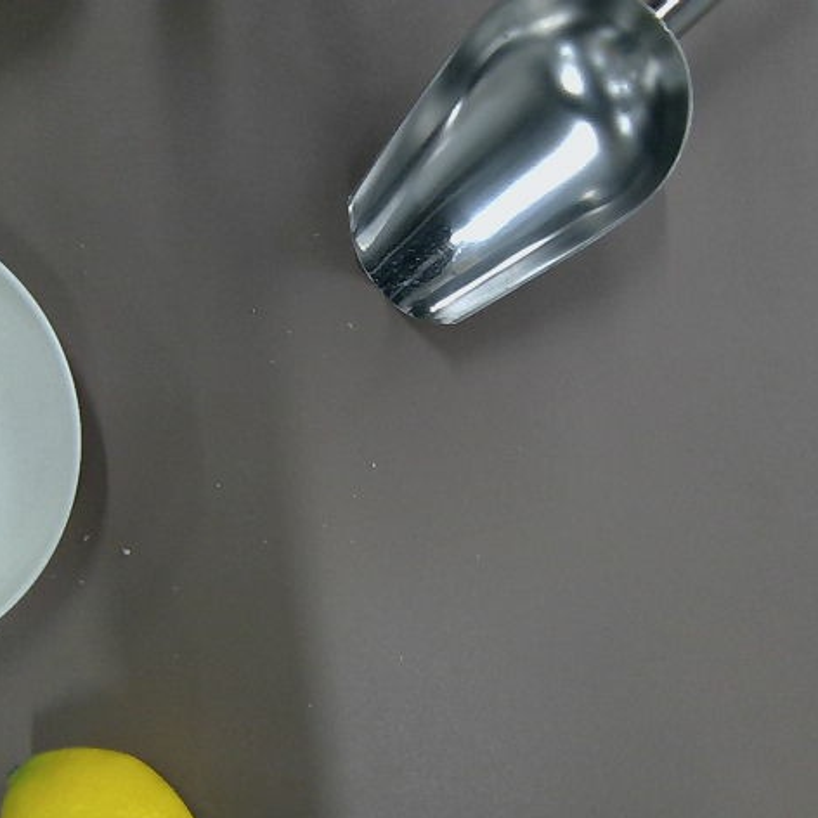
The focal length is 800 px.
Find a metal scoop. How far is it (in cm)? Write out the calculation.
Position in the image: (545, 130)
Edge pixels: (444, 68), (631, 211)
Size in the image = sqrt((631 - 444)**2 + (211 - 68)**2) = 235 px
Real size ~ 9.5 cm
Distance from the camera = focal length * real size / size in the image = 800 * 9.5 / 235 = 32.3 cm
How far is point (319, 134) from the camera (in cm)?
35.6
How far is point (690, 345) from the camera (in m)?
0.35
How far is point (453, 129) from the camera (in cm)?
32.7
